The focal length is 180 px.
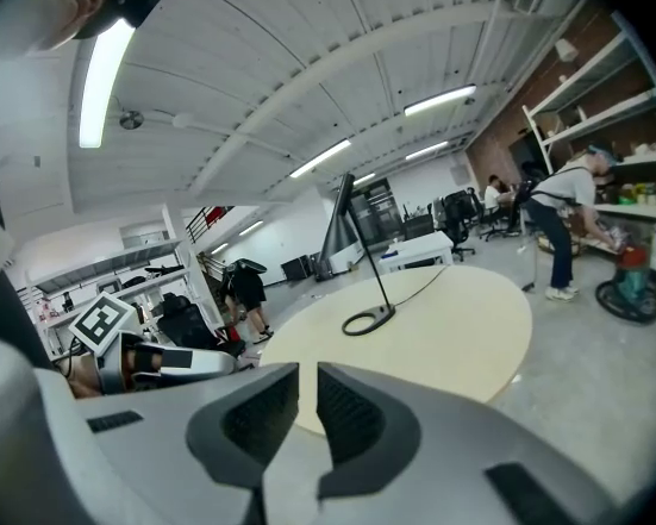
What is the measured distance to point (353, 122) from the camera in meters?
2.740

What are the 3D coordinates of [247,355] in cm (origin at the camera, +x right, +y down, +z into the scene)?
(-115.2, 133.9, 220.9)

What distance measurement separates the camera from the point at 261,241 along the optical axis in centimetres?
534.6

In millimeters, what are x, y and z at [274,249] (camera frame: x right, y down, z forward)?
(-1638, -413, 5310)

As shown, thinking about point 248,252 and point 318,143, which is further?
point 248,252

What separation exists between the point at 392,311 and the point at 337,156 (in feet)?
13.862

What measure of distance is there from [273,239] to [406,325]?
5.223 metres

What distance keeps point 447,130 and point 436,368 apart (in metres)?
6.106

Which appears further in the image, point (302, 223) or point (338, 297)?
point (302, 223)

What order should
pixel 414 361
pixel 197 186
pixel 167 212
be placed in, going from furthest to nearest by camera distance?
pixel 197 186
pixel 167 212
pixel 414 361

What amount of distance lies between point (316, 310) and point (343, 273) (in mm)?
4533

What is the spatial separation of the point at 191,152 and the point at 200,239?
4.170 metres

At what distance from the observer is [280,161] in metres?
3.196

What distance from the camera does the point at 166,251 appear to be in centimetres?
199.3

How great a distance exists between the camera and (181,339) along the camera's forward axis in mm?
1344

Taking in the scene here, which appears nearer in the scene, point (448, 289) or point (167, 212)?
point (448, 289)

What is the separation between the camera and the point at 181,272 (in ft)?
6.164

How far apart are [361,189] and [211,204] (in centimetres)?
434.9

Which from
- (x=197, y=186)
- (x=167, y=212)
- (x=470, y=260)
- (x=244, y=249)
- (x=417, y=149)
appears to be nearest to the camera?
(x=167, y=212)

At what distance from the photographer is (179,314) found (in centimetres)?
145.2

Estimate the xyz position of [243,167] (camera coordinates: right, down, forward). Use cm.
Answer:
(-148.9, -175.6, 283.0)

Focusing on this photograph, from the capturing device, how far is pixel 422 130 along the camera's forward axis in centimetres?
369.0

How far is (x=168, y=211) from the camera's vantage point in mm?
2144
